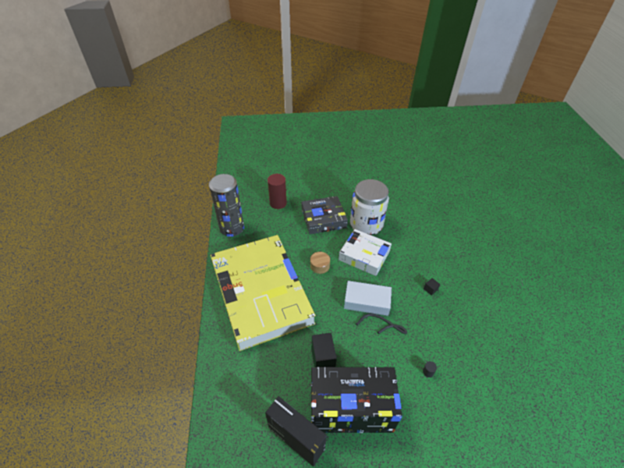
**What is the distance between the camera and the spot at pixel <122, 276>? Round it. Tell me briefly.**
About 68 inches.

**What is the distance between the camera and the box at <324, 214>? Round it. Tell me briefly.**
About 34 inches.

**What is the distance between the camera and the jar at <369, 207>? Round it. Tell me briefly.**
About 31 inches.

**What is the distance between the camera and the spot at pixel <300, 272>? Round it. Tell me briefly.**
About 31 inches.

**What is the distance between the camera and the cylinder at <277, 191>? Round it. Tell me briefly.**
About 34 inches.

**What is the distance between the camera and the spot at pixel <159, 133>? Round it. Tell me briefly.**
About 96 inches.

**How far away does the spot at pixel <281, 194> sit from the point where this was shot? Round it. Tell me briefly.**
About 35 inches from the camera.

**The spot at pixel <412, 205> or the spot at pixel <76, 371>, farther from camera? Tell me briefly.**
It's the spot at pixel <76, 371>.

